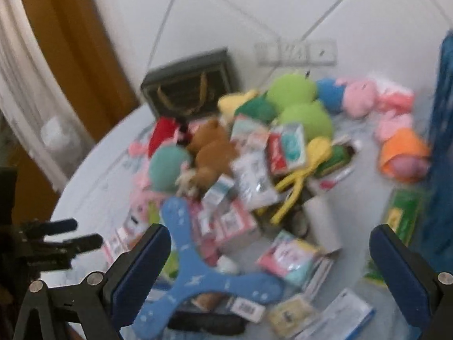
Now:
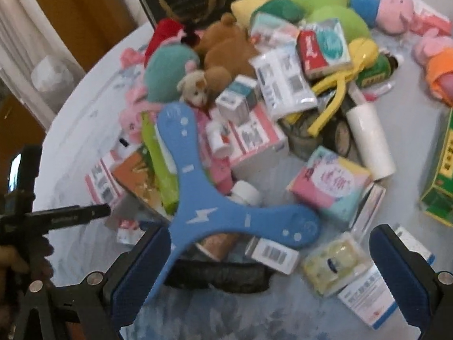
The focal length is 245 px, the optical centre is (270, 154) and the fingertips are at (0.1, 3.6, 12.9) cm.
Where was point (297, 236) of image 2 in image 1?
[264, 295]
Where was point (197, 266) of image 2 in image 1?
[191, 315]
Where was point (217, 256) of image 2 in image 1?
[206, 308]
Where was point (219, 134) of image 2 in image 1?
[206, 222]
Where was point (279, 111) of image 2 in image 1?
[251, 205]
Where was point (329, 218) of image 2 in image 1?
[287, 284]
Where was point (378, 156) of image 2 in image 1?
[327, 236]
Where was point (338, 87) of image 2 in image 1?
[296, 184]
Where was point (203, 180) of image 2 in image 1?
[196, 255]
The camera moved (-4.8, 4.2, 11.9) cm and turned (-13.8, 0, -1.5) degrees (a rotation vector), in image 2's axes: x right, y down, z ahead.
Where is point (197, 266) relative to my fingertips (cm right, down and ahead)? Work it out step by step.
Same point in image 1: (191, 315)
Lens distortion: too large to triangulate
Estimated depth: about 28.1 cm
Right of the camera: about -9.4 cm
Down from the camera: about 14.3 cm
From the fingertips = (right, down, depth) - fingertips = (-9.4, 14.3, 28.1) - (0.1, 3.6, 12.9) = (-9.5, 10.7, 15.2) cm
Between the fingers? no
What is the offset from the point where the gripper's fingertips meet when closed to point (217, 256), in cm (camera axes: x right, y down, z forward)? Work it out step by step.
Same point in image 1: (206, 308)
Lens distortion: too large to triangulate
Estimated depth: about 27.8 cm
Right of the camera: about -6.5 cm
Down from the camera: about 12.4 cm
From the fingertips = (right, down, depth) - fingertips = (-6.5, 12.4, 27.8) - (0.1, 3.6, 12.9) = (-6.6, 8.8, 14.9) cm
Between the fingers? no
